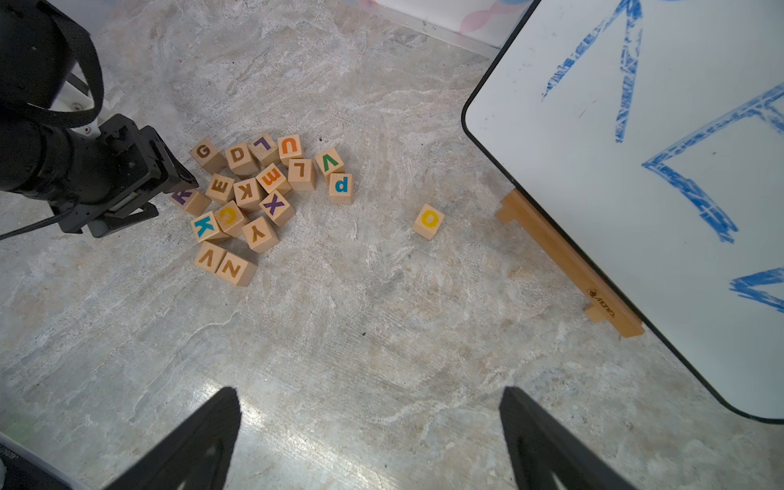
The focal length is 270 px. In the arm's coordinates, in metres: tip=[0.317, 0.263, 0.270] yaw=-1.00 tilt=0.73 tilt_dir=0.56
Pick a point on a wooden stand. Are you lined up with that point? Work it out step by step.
Wooden stand: at (608, 308)
Where the gripper would land if it went straight down: (375, 346)
Gap right in the picture ~ 0.254 m
Gap up in the picture ~ 0.041 m
Picture right, in the arm's axes = (cos(yaw), sin(yaw)) = (cos(-1.00), sin(-1.00)) = (0.540, -0.841)
Picture up, in the arm's axes = (-sin(yaw), cos(yaw)) = (0.841, 0.540)
Move = gap right * picture right + gap up * picture up = 0.254 * (0.540, -0.841) + 0.041 * (0.841, 0.540) = (0.172, -0.191) m
Target = tip + move = (0.317, 0.263) + (0.172, -0.191) = (0.489, 0.072) m
Distance to move = sqrt(0.172**2 + (-0.191)**2) = 0.257 m
Lined up (within 0.02 m)? 0.257 >= 0.02, so no
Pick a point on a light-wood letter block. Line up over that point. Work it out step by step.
Light-wood letter block: at (235, 269)
Where the gripper would land if it went straight down: (375, 346)
Gap right in the picture ~ -0.170 m
Gap up in the picture ~ 0.084 m
Picture right, in the arm's axes = (cos(yaw), sin(yaw)) = (cos(-1.00), sin(-1.00)) = (0.540, -0.841)
Picture up, in the arm's axes = (-sin(yaw), cos(yaw)) = (0.841, 0.540)
Move = gap right * picture right + gap up * picture up = -0.170 * (0.540, -0.841) + 0.084 * (0.841, 0.540) = (-0.021, 0.188) m
Target = tip + move = (0.317, 0.263) + (-0.021, 0.188) = (0.296, 0.451) m
Distance to move = sqrt((-0.021)**2 + 0.188**2) = 0.189 m
Lined up to begin with (within 0.02 m)? 0.189 >= 0.02, so no
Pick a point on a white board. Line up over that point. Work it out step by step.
White board: at (660, 189)
Where the gripper would land if it went straight down: (375, 346)
Gap right in the picture ~ 0.253 m
Gap up in the picture ~ 0.133 m
Picture right, in the arm's axes = (cos(yaw), sin(yaw)) = (cos(-1.00), sin(-1.00)) = (0.540, -0.841)
Picture up, in the arm's axes = (-sin(yaw), cos(yaw)) = (0.841, 0.540)
Move = gap right * picture right + gap up * picture up = 0.253 * (0.540, -0.841) + 0.133 * (0.841, 0.540) = (0.248, -0.141) m
Target = tip + move = (0.317, 0.263) + (0.248, -0.141) = (0.565, 0.122) m
Distance to move = sqrt(0.248**2 + (-0.141)**2) = 0.285 m
Lined up to begin with (within 0.02 m)? 0.285 >= 0.02, so no
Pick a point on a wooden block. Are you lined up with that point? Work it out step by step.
Wooden block: at (428, 221)
Where the gripper would land if it went straight down: (375, 346)
Gap right in the picture ~ 0.067 m
Gap up in the picture ~ 0.141 m
Picture right, in the arm's axes = (cos(yaw), sin(yaw)) = (cos(-1.00), sin(-1.00)) = (0.540, -0.841)
Picture up, in the arm's axes = (-sin(yaw), cos(yaw)) = (0.841, 0.540)
Move = gap right * picture right + gap up * picture up = 0.067 * (0.540, -0.841) + 0.141 * (0.841, 0.540) = (0.155, 0.020) m
Target = tip + move = (0.317, 0.263) + (0.155, 0.020) = (0.472, 0.283) m
Distance to move = sqrt(0.155**2 + 0.020**2) = 0.156 m
Lined up (within 0.02 m)? 0.156 >= 0.02, so no
